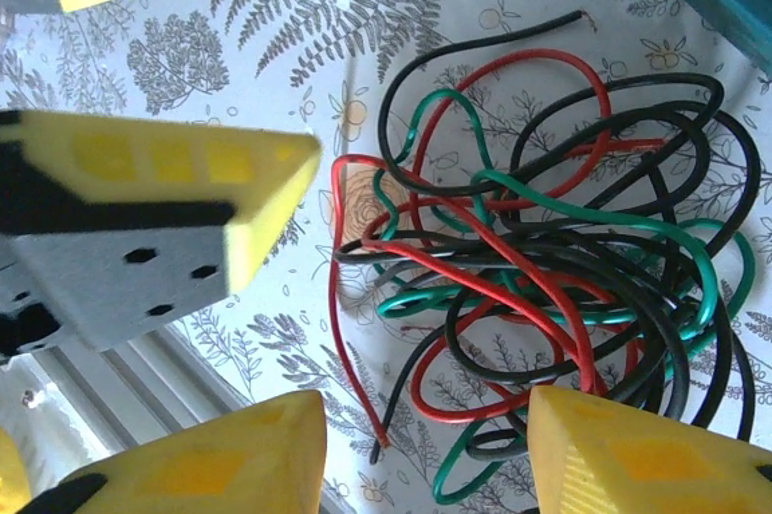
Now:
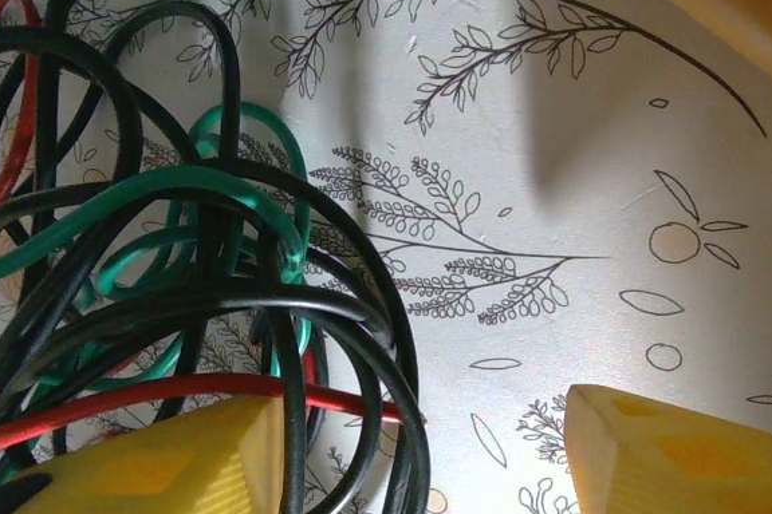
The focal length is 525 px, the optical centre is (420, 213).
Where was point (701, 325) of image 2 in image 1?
out of view
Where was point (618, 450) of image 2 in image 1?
on the gripper
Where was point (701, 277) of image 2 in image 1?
out of view
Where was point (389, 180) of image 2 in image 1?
out of view
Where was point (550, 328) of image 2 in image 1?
out of view
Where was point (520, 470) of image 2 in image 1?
out of view
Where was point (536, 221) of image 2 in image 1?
out of view
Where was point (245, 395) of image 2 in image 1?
on the gripper
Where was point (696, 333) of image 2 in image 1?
out of view
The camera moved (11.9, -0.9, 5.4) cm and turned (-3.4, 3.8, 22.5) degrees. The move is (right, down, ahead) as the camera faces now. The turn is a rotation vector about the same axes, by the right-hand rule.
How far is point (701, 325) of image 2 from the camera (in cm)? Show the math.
In image 1: out of view, so can't triangulate
Depth ~ 9.7 cm
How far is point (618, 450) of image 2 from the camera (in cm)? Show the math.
In image 1: it moves with the camera, so can't triangulate
Depth ~ 7.0 cm
